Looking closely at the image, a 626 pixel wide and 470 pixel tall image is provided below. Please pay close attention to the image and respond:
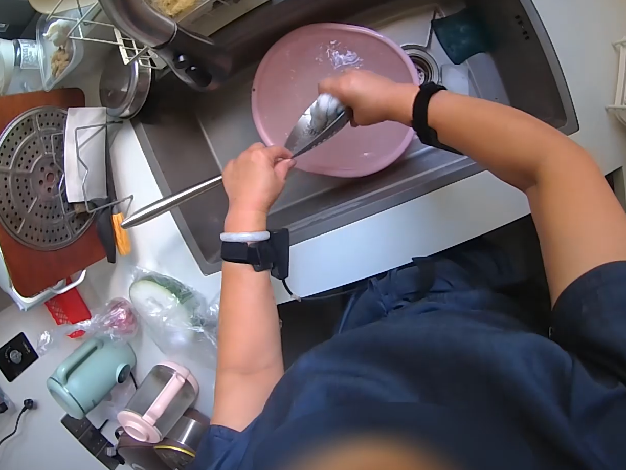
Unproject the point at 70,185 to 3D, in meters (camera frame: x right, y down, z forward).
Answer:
(-0.448, -0.080, 0.448)

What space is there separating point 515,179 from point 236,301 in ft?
1.12

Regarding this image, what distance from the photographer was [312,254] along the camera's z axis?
523 mm

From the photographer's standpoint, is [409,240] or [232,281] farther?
[409,240]

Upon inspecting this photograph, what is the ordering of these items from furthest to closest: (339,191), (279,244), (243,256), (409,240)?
(339,191) → (409,240) → (279,244) → (243,256)

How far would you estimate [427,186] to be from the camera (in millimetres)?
470

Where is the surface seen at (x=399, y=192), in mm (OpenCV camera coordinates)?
(137, -65, 483)

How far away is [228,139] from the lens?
2.287 feet

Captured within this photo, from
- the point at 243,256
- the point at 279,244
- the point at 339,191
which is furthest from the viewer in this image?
the point at 339,191

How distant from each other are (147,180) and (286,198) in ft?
0.97

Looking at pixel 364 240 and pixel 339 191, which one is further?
pixel 339 191

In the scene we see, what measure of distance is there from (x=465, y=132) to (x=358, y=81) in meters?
0.17

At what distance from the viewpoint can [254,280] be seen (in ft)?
1.26

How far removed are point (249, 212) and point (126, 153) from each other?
348mm

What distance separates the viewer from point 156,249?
1.973 ft

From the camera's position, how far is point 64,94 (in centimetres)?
40.4

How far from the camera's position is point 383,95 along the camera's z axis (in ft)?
1.17

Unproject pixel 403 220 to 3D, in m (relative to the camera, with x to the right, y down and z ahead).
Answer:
(0.141, -0.022, 0.477)

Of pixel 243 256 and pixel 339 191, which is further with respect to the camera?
pixel 339 191

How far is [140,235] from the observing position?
0.60 m

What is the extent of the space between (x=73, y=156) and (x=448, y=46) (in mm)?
782

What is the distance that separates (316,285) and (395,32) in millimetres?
546

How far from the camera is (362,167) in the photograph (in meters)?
0.57
